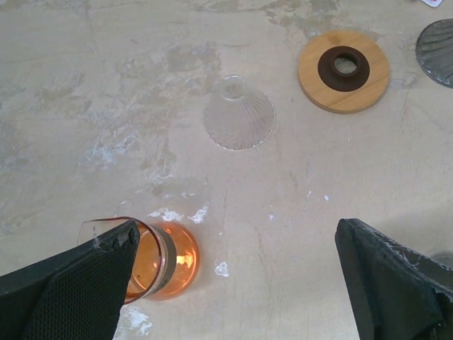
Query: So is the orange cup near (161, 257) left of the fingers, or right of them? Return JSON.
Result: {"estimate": "left"}
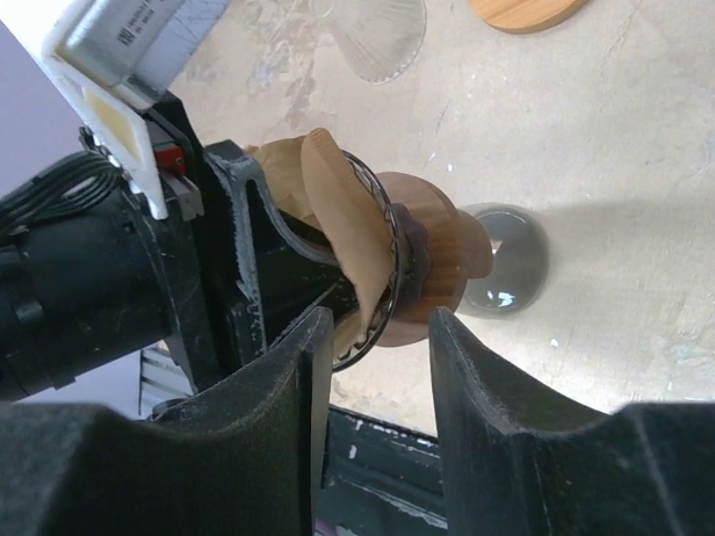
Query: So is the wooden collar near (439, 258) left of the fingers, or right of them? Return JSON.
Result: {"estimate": "right"}
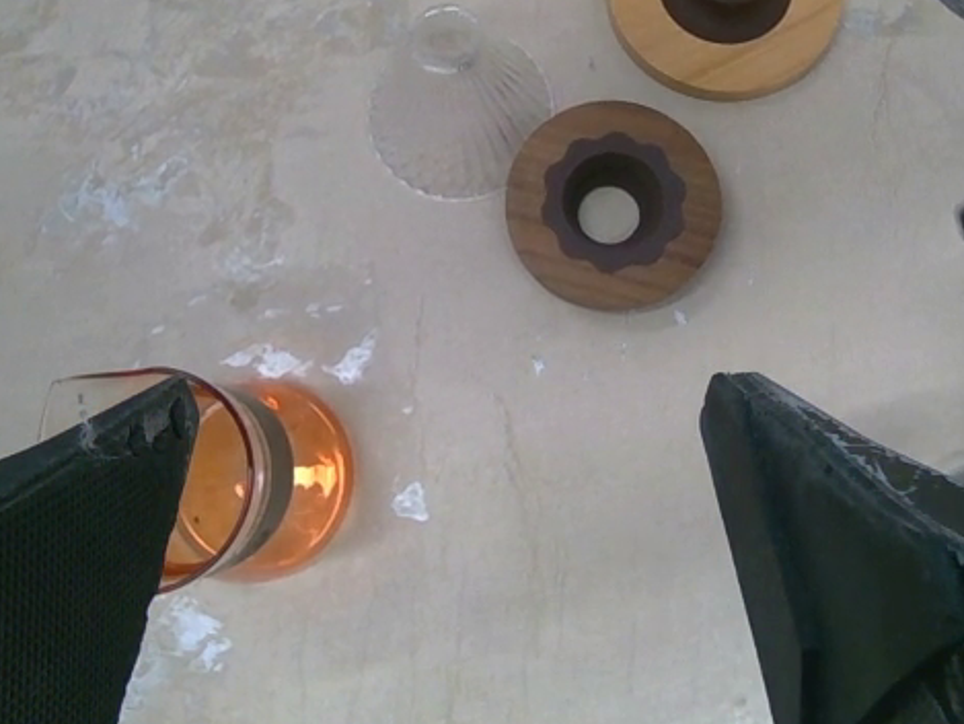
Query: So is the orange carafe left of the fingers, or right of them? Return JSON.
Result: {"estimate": "left"}
